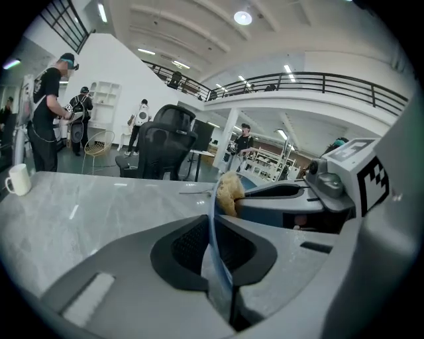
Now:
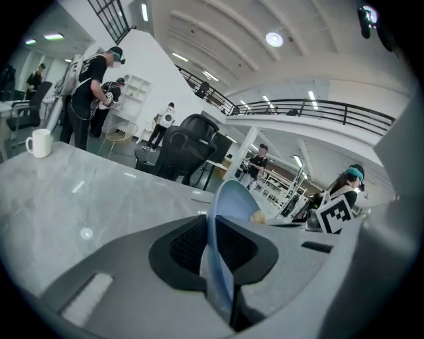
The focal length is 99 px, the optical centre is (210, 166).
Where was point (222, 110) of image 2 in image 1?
[199, 97]
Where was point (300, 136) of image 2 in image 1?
[281, 109]
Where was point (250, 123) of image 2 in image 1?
[230, 105]
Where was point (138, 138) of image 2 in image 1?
[118, 145]
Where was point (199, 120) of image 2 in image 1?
[174, 111]
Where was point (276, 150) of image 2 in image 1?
[260, 127]
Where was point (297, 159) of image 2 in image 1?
[282, 132]
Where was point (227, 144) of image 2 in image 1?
[209, 130]
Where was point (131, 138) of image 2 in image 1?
[110, 147]
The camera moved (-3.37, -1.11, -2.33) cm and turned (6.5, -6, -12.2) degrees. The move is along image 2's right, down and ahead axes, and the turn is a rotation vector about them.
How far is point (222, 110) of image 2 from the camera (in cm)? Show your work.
In image 1: (199, 97)
Lens distortion: too large to triangulate
Depth ≈ 492.3 cm
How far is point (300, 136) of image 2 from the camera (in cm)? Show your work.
In image 1: (281, 109)
Lens distortion: too large to triangulate
Depth ≈ 205.2 cm
